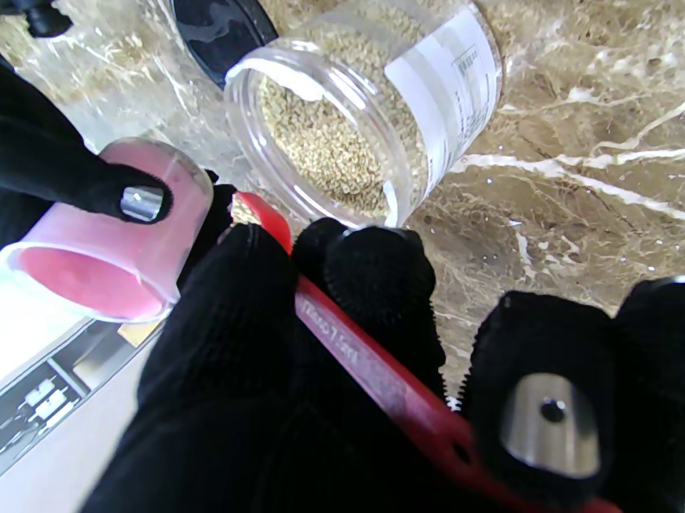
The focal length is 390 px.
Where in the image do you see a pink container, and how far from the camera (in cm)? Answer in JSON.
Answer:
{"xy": [109, 235], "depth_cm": 16.9}

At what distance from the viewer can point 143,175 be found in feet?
0.562

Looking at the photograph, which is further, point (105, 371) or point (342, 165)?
point (105, 371)

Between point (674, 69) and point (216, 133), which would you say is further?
point (216, 133)

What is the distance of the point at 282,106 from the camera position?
16.4 centimetres

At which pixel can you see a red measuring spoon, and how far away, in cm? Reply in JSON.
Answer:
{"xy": [359, 356], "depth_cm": 7.5}

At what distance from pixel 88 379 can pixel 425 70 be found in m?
1.019

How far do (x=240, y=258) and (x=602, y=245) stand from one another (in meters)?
0.198

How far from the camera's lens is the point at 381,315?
0.080 m

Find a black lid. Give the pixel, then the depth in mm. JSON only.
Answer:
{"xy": [215, 29], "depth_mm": 268}

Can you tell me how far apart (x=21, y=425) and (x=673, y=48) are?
1.156 meters

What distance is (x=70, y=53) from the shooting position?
1.504 feet

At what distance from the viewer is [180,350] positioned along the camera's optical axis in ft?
0.226

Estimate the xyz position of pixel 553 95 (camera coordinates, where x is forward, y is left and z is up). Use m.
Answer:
(0.161, -0.092, 0.071)

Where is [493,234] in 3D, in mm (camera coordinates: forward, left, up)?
(244, -99, 15)

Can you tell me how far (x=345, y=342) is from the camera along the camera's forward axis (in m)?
0.078

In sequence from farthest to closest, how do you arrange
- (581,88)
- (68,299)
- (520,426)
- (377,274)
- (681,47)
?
(68,299) > (581,88) > (681,47) > (377,274) > (520,426)

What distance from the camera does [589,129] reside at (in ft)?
0.526

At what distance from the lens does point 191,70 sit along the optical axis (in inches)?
13.07

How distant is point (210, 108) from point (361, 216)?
23.5 cm
